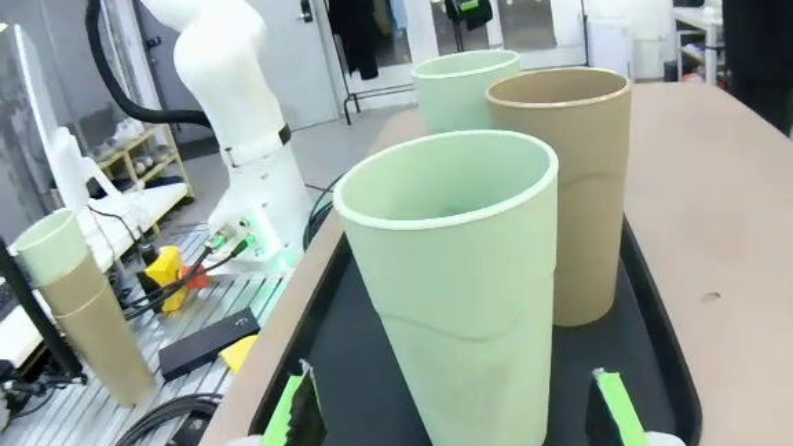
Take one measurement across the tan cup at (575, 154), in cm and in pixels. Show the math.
Physical size ≈ 16.0 cm
Edges: (553, 70), (614, 299)
Size in the image = sqrt((614 - 553)^2 + (299 - 70)^2) = 237 px
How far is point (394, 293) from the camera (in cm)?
17.8
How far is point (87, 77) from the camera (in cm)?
258.9
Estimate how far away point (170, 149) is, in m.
3.017
